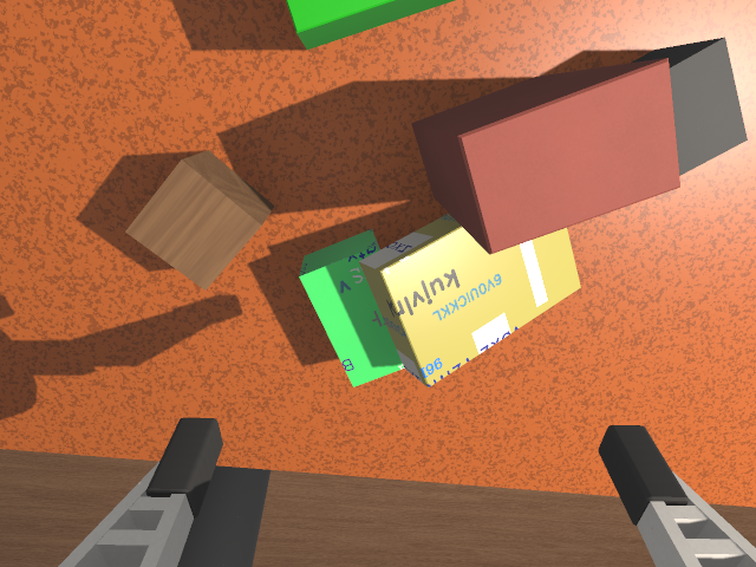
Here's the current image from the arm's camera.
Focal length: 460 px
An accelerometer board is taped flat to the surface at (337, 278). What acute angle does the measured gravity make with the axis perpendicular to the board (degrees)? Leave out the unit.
0
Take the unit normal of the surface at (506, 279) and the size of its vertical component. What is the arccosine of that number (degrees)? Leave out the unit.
21
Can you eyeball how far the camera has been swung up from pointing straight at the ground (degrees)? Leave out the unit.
22
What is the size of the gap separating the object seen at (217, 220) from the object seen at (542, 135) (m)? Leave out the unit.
0.073
